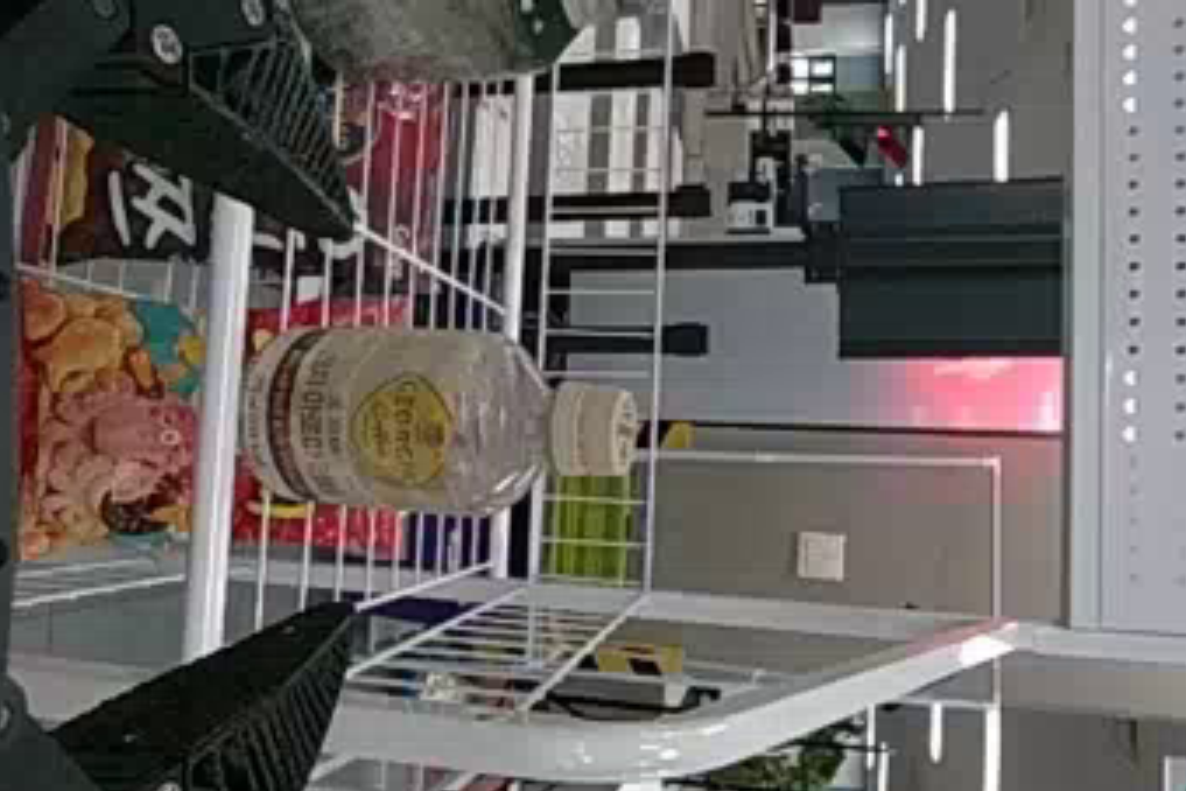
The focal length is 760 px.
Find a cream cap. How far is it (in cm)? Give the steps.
Location: (596, 428)
Opposite edges: (594, 386), (594, 474)
Span in pixels = 474 - 386 = 88 px
True span ~ 2.8 cm
Depth = focal length * true span / span in pixels = 760 * 2.8 / 88 = 24.2 cm
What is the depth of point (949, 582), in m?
1.945
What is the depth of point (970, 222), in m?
1.368
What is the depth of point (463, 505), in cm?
24.8
